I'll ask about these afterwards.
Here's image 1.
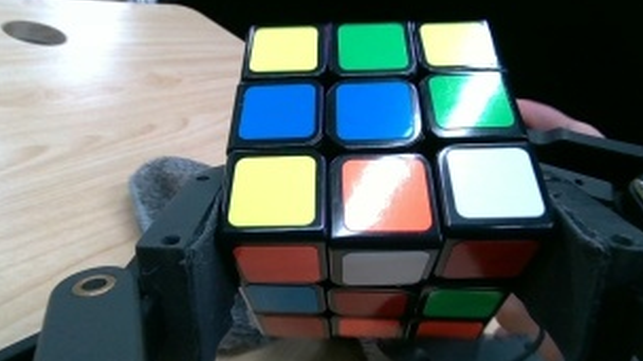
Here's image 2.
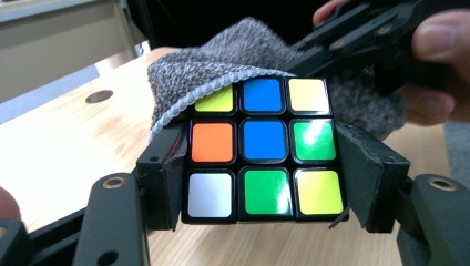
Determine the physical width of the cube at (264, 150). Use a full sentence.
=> Side to side, the width of the cube at (264, 150) is about 5.6 cm.
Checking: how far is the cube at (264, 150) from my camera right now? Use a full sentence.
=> The camera is separated from the cube at (264, 150) by 9.0 cm.
